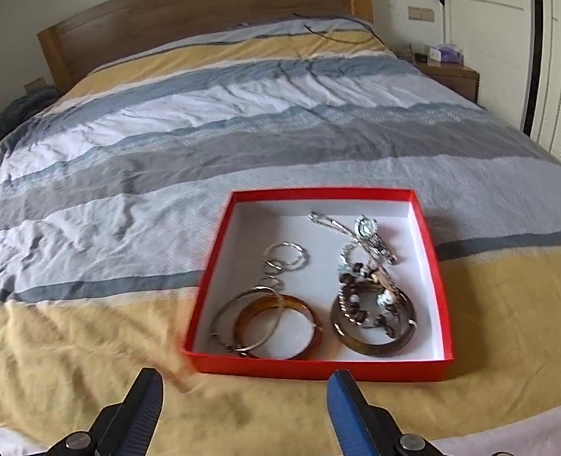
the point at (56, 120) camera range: 113.3 cm.
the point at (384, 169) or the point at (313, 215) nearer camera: The point at (313, 215).
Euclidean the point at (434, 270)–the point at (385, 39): 190.6 cm.
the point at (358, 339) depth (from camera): 26.2 cm.
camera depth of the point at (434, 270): 27.3 cm.
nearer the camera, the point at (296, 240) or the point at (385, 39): The point at (296, 240).
